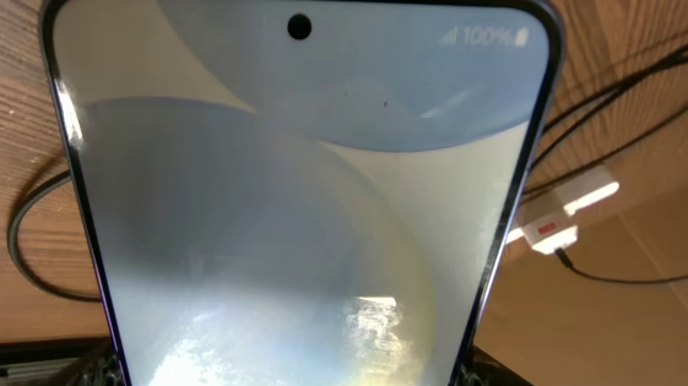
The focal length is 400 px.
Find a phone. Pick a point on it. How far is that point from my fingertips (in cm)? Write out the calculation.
Where the fingertips would meet: pixel (292, 362), depth: about 9.5 cm
Phone: pixel (302, 134), depth: about 6.4 cm
Ahead = object depth - fingertip depth = 6.4 - 9.5 = -3.1 cm
Right of the fingertips: about 0.2 cm
Down from the fingertips: about -4.8 cm
Straight-line distance = sqrt(ahead^2 + right^2 + down^2) = sqrt((-3.1)^2 + 0.2^2 + (-4.8)^2) = 5.7 cm
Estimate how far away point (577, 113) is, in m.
0.294
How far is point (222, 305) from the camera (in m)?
0.079
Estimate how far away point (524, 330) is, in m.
0.791
